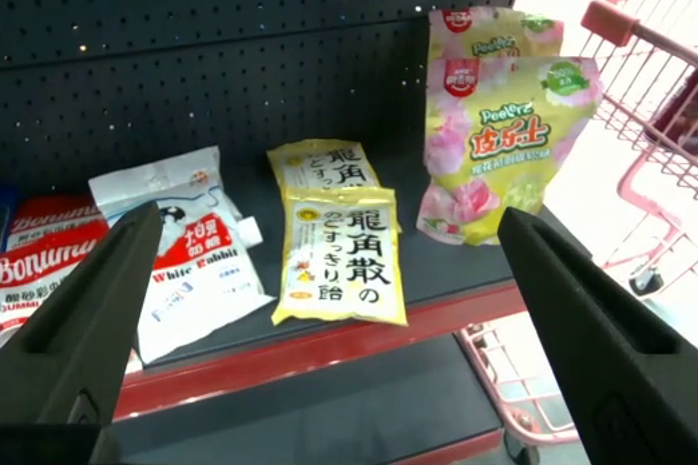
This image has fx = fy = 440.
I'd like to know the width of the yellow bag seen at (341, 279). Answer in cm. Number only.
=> 12.2
